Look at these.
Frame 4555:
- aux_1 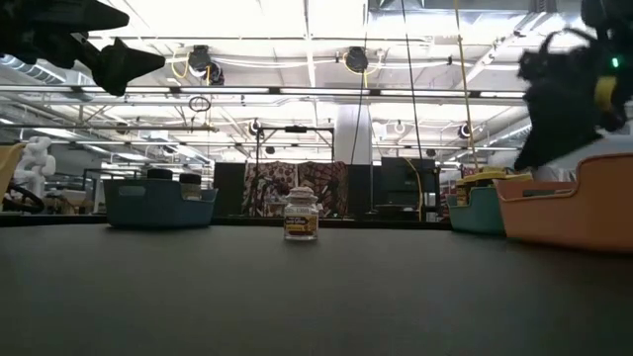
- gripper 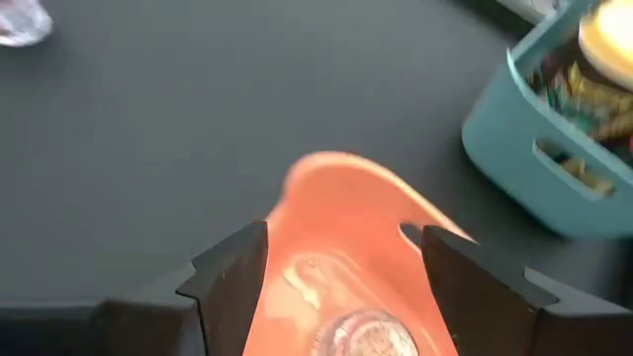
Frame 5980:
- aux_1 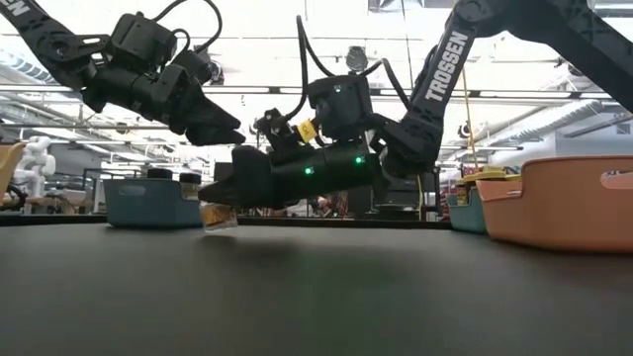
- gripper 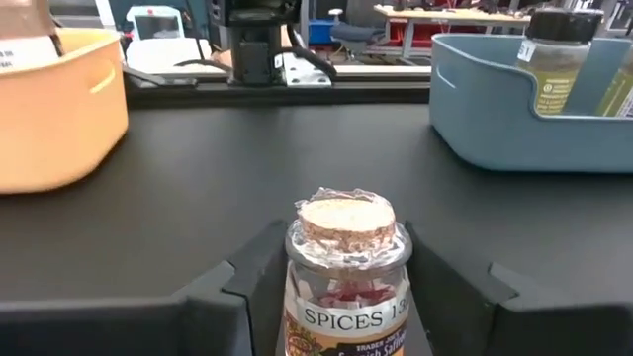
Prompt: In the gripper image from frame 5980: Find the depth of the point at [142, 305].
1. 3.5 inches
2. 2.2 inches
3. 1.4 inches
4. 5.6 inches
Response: 3

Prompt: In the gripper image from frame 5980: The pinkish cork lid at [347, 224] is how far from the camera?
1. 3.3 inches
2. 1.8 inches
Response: 1

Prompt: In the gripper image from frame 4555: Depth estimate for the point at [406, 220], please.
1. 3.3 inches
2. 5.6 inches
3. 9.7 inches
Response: 2

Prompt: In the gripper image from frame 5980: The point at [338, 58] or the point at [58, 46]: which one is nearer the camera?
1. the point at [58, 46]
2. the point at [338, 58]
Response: 1

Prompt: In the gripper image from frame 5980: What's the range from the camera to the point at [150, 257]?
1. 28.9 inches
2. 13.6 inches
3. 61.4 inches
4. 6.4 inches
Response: 4

